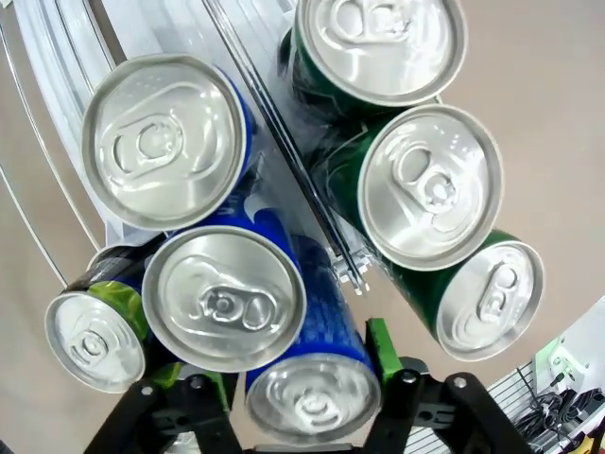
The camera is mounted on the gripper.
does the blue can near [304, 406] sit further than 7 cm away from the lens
yes
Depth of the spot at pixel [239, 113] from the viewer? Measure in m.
Depth: 0.09 m.
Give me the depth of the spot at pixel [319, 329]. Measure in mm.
118 mm from the camera.
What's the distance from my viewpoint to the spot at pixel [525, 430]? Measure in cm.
Somewhere near 54 cm.
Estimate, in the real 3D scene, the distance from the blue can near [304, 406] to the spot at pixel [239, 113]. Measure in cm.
Best guess: 10 cm.
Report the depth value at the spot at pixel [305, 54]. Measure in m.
The camera is 0.09 m from the spot at pixel [305, 54].
